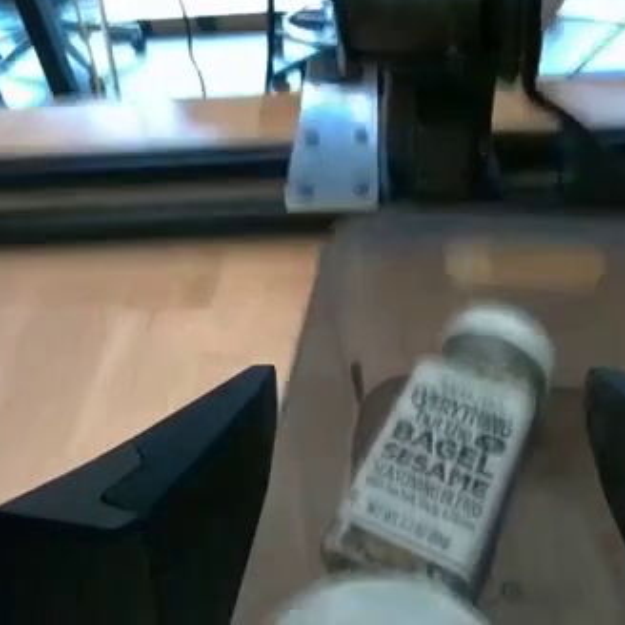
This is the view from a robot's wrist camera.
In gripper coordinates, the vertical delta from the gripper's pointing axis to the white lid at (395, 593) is 25 mm down.
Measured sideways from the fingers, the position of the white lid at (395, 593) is 4 mm left.
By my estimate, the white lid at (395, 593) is 100 mm from the camera.
